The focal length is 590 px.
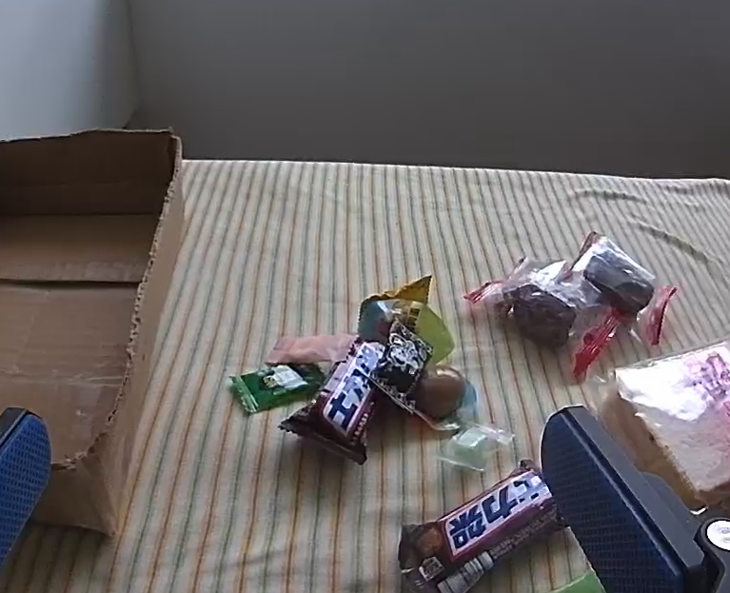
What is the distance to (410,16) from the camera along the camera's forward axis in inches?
30.08

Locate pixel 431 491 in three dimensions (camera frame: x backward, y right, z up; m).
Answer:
(-0.255, 0.031, -0.089)

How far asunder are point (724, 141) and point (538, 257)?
800 millimetres

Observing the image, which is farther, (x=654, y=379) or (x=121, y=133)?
(x=121, y=133)

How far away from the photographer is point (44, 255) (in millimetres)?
347

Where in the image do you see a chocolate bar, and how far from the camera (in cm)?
(476, 538), 22.2 cm

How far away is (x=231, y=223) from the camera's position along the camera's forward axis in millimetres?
397

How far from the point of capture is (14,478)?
85 mm

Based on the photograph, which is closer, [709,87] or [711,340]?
[711,340]

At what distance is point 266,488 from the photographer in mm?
249

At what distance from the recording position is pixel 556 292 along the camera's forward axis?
32.5 centimetres

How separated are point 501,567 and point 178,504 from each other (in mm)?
142

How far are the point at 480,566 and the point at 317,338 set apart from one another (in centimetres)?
14.8

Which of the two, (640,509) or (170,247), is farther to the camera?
(170,247)

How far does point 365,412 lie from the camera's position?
0.871ft

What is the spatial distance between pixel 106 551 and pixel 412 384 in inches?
6.31

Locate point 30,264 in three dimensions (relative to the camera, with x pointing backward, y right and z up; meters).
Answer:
(-0.339, -0.217, 0.018)

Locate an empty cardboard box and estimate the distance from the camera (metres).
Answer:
[5, 314], 0.305 metres

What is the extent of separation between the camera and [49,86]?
0.52 meters
